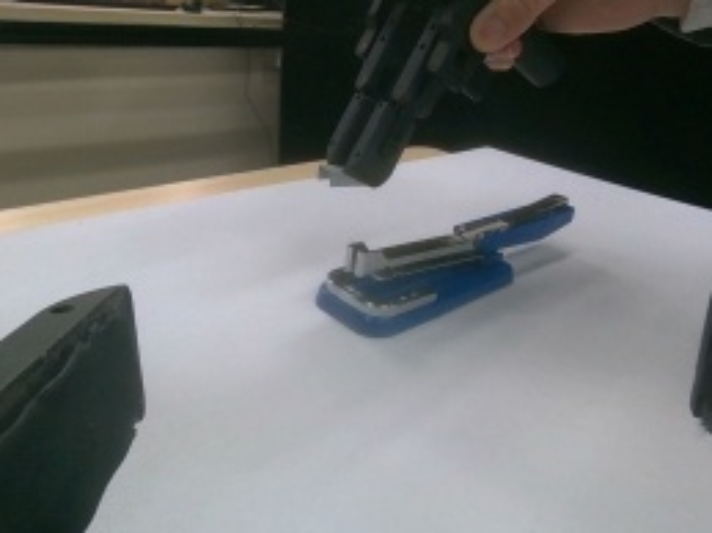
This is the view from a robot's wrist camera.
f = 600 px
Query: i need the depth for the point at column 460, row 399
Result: roughly 28 cm
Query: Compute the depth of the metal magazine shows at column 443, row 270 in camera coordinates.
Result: roughly 37 cm
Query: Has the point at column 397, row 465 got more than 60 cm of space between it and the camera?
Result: no
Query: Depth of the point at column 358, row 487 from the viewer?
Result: roughly 22 cm
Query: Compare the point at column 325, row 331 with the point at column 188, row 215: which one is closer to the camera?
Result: the point at column 325, row 331
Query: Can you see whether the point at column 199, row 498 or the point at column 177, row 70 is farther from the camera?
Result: the point at column 177, row 70
